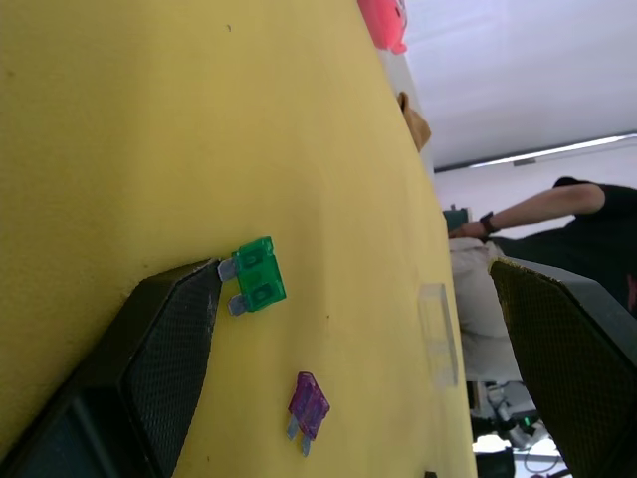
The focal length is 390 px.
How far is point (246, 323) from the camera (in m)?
0.120
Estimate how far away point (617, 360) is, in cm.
5.9
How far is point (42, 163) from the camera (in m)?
0.073
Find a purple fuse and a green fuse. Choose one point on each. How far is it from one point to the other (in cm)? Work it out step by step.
Purple fuse: at (309, 405), depth ≈ 13.9 cm
Green fuse: at (254, 276), depth ≈ 11.3 cm
Gap across the image ≈ 5.1 cm
Depth gap = 13.9 - 11.3 = 2.6 cm
Total distance = √(gap across the image² + depth gap²) = √(5.1² + 2.6²) = 5.7 cm
